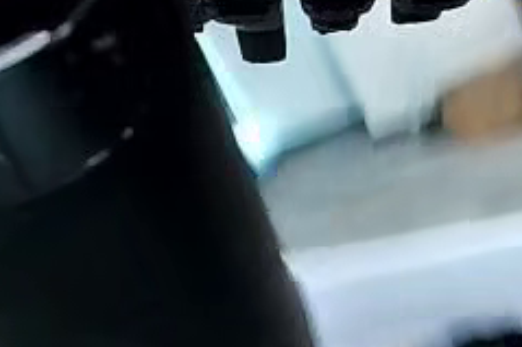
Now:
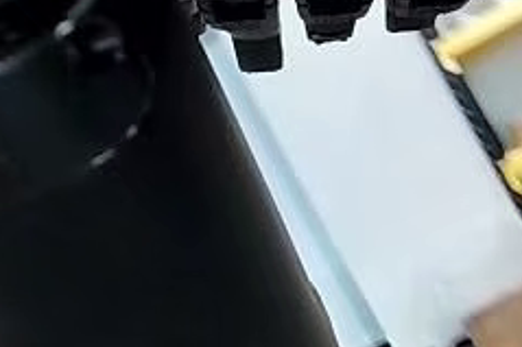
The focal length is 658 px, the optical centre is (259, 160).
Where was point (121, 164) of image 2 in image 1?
on the gripper
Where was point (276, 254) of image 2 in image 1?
on the gripper
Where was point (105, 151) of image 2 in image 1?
on the gripper
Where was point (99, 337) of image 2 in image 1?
on the gripper
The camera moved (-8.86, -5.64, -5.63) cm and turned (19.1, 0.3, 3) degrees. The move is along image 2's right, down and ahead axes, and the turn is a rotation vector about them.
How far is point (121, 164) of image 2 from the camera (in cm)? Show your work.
Match in image 1: it moves with the camera, so can't triangulate
Estimated depth ≈ 6.5 cm
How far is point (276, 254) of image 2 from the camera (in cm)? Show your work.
Match in image 1: it moves with the camera, so can't triangulate
Estimated depth ≈ 7.9 cm
